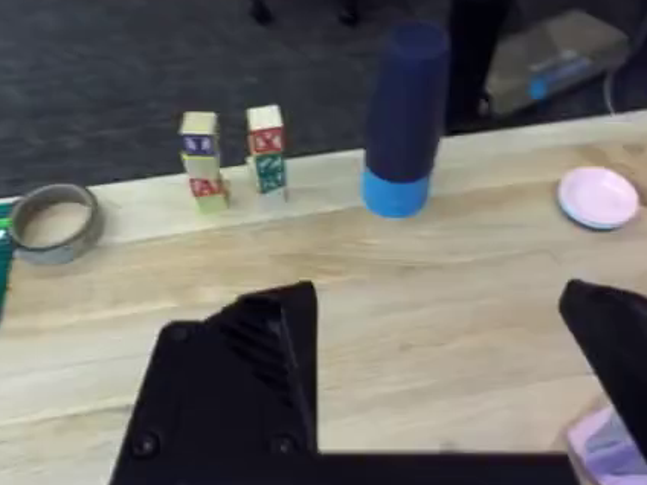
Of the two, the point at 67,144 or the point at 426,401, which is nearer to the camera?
the point at 426,401

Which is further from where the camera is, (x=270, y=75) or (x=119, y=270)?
(x=270, y=75)

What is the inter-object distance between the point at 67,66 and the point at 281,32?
844mm

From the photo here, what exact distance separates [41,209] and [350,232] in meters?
0.341

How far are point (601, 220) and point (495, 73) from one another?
1430mm

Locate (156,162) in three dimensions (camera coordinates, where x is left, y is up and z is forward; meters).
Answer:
(0.560, 0.268, 1.858)

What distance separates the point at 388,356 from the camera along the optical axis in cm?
51.5

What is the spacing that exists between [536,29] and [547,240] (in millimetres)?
1678

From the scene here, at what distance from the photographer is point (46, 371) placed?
0.506 metres

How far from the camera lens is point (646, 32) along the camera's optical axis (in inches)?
86.16

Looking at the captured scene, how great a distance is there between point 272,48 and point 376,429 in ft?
6.480

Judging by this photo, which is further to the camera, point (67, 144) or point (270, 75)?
point (270, 75)

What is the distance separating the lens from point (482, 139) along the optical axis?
680 millimetres

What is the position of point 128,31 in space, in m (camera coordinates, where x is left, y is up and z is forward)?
(0.798, 0.865, 2.288)

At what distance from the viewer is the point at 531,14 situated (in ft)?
7.506

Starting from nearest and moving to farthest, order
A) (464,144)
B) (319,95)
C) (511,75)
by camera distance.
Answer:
(464,144) → (511,75) → (319,95)

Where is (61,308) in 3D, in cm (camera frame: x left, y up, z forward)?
(25.9, -6.6, 54.4)

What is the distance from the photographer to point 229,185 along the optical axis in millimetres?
638

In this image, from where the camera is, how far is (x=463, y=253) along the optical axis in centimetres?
58.2

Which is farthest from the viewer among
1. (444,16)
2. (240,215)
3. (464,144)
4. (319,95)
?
(444,16)

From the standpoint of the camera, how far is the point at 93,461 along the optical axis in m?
0.459

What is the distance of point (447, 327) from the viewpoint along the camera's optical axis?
1.747 ft

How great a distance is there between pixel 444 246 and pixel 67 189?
0.414 metres
